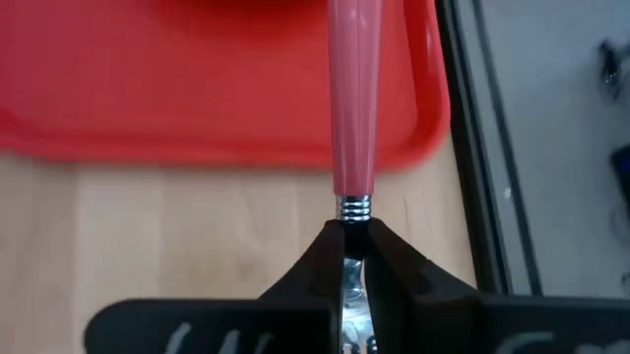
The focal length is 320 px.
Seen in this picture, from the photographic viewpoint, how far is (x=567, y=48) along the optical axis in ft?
6.426

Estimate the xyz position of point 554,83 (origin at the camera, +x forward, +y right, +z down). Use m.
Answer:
(1.848, 1.398, -0.564)

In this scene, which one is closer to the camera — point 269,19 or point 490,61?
point 269,19

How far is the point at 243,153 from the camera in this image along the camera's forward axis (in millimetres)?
216

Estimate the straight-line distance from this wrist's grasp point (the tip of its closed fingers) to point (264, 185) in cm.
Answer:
13.8

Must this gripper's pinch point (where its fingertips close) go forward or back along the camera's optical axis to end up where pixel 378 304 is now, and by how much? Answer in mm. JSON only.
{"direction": "back", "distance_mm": 32}

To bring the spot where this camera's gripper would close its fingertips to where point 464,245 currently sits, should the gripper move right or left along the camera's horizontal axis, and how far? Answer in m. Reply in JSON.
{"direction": "right", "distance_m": 0.123}

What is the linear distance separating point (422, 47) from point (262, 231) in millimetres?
231

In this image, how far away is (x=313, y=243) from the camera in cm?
8.5

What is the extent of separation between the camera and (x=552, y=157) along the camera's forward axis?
1.701m

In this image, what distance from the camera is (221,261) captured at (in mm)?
217

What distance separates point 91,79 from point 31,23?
48mm

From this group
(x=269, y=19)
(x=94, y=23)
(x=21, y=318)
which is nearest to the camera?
(x=21, y=318)

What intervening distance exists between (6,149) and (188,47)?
130 millimetres

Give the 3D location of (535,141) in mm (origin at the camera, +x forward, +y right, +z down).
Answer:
(1684, 1173, -204)

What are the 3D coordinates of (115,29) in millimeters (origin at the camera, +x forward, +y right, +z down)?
(222, -141, -106)

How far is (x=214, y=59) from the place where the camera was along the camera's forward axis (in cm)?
24.2

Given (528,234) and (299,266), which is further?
(528,234)

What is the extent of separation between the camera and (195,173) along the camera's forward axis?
0.730 ft

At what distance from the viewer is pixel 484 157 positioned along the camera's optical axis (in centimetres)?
30.2

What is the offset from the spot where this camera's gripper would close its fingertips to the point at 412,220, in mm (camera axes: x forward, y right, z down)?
(165, 73, 17)

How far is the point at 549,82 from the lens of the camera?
183.6 cm

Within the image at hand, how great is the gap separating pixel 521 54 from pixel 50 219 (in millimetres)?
2208

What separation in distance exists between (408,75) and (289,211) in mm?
176

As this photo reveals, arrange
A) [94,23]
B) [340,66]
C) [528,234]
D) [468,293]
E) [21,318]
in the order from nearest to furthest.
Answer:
1. [468,293]
2. [340,66]
3. [21,318]
4. [94,23]
5. [528,234]

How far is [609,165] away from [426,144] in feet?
7.491
